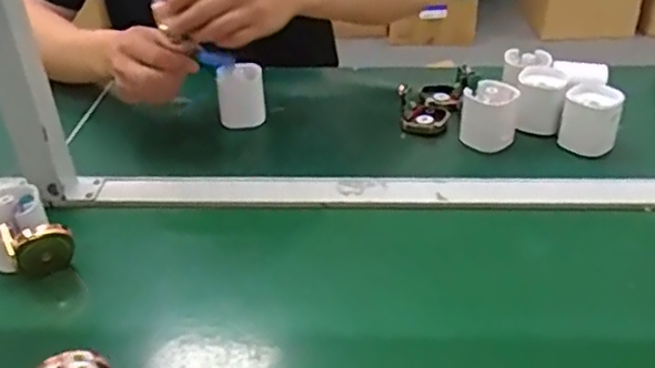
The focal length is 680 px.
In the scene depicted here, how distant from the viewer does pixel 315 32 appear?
1130 mm

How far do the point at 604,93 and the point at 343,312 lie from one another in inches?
15.59

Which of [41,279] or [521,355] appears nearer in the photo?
[521,355]

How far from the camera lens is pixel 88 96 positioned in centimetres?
93.0

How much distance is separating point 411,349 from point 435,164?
0.368m

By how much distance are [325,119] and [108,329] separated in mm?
387

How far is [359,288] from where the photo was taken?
0.643 metres

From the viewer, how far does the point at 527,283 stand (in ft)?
2.125

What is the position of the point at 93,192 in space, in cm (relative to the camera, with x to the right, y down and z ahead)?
(-25.9, 0.9, 74.9)

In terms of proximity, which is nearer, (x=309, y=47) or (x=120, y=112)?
(x=120, y=112)

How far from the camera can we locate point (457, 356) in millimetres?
518

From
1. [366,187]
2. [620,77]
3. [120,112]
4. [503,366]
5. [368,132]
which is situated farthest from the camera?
[620,77]

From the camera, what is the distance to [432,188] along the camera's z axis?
736 millimetres

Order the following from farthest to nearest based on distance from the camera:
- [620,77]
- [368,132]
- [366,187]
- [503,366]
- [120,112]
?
[620,77], [120,112], [368,132], [366,187], [503,366]

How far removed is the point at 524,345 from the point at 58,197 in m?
0.496

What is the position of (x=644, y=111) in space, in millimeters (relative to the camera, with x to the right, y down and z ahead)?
(484, -111, 1031)

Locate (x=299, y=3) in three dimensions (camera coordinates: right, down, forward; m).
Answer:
(-0.032, -0.202, 0.757)

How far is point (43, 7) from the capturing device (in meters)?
1.017

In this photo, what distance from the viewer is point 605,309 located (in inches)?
24.69

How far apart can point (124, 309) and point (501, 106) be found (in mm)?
455

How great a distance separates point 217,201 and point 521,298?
1.077ft

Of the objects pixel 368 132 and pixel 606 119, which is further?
pixel 368 132

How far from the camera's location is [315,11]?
79.0cm
